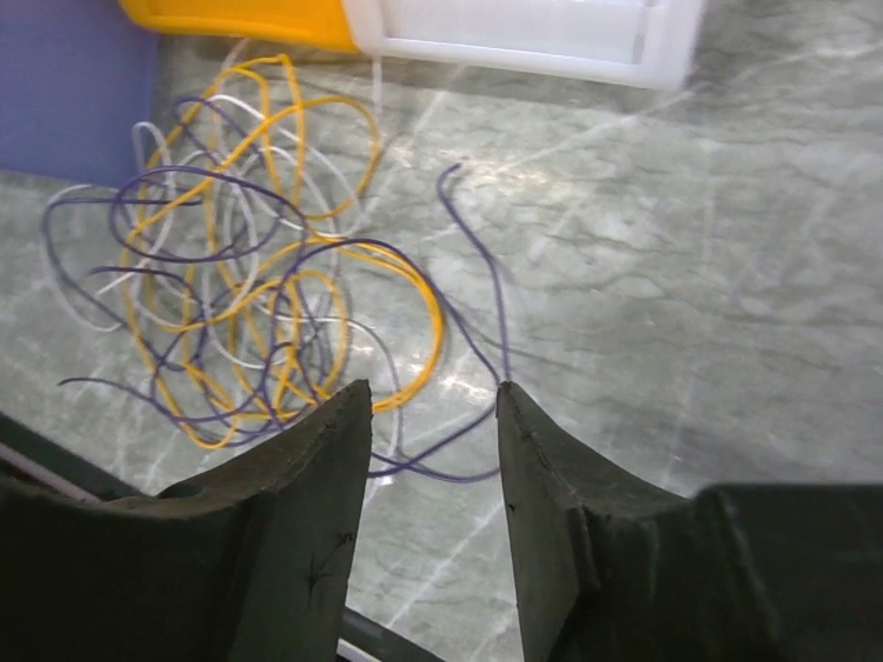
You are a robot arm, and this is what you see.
<question>how far left or right do the fingers have to go to be in line with the yellow bin at (298, 21)
Roughly is fine.</question>
<answer>left 6cm</answer>
<question>how far forward must the claw go to be level with the yellow bin at (298, 21)
Roughly is fine.</question>
<answer>14cm</answer>
